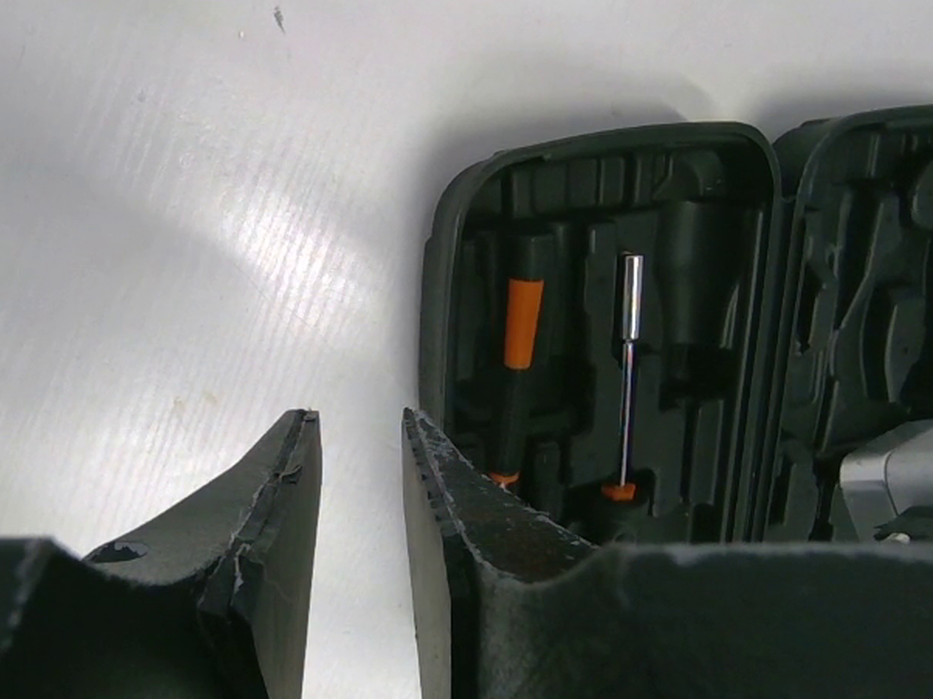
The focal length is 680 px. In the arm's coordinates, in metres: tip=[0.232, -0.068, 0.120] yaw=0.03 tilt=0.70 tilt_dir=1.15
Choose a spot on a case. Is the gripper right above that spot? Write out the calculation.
Case: pixel (600, 168)
Where the gripper would land: (265, 324)
Gap right in the image ≈ 0.126 m
Gap up in the image ≈ 0.056 m
Image right, in the arm's axes = (cos(yaw), sin(yaw)) = (cos(0.03), sin(0.03)) = (1.000, 0.030)
Image up, in the arm's axes = (-sin(yaw), cos(yaw)) = (-0.030, 1.000)
Move = gap right × image right + gap up × image up = 0.126 × (1.000, 0.030) + 0.056 × (-0.030, 1.000) = (0.124, 0.060) m
New position = tip + move = (0.232, -0.068) + (0.124, 0.060) = (0.356, -0.008) m
Distance to move = √(0.124² + 0.060²) = 0.138 m
Lined up (within 0.02 m)? 0.138 ≥ 0.02, so no
